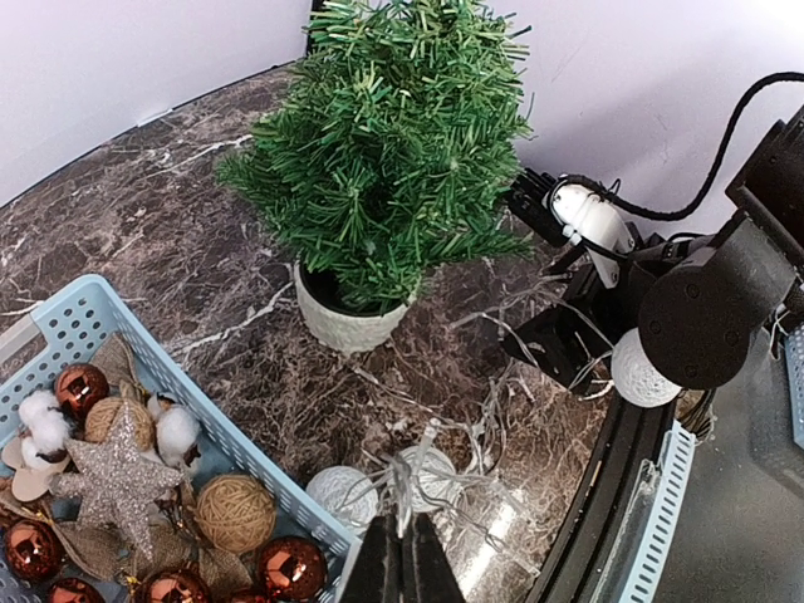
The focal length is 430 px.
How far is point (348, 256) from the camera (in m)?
0.23
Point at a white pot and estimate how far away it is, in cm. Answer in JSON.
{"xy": [347, 333], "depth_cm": 34.3}
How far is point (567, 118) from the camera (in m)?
0.60
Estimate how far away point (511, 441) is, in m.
0.36
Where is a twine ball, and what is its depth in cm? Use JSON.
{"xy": [235, 511], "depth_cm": 23.1}
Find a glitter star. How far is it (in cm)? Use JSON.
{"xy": [116, 483], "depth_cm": 21.5}
